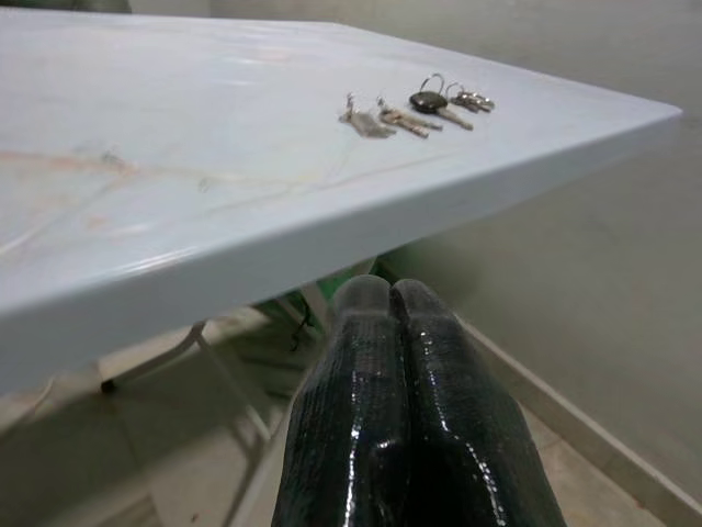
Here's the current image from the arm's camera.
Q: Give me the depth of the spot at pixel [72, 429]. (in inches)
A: 35.5 in.
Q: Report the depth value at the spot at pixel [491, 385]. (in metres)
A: 0.065 m.
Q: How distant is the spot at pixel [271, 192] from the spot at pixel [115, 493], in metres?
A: 0.853 m.
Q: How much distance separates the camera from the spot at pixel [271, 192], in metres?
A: 0.220 m.
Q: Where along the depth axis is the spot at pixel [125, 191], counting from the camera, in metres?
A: 0.206 m.
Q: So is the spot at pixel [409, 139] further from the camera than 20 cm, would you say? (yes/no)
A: Yes.
